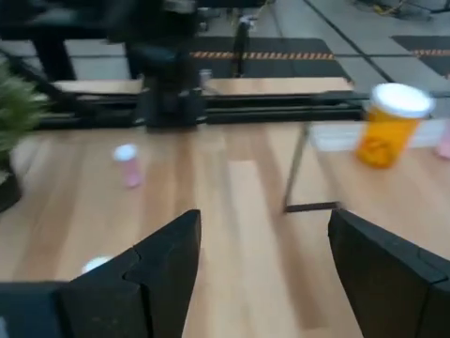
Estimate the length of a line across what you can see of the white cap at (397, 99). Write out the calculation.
Physical size ≈ 4.9 cm
Endpoints: (372, 91), (431, 110)
Size in the image = √((431 - 372)² + (110 - 91)²) = 62 px
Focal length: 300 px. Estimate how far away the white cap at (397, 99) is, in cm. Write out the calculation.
Depth = focal length × physical size / size in the image = 300 × 4.9 / 62 = 23.7 cm
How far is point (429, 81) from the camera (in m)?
2.65
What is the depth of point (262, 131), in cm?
56.6
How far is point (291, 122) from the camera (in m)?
0.59
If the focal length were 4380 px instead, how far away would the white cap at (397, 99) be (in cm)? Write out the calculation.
Depth = focal length × physical size / size in the image = 4380 × 4.9 / 62 = 346.2 cm
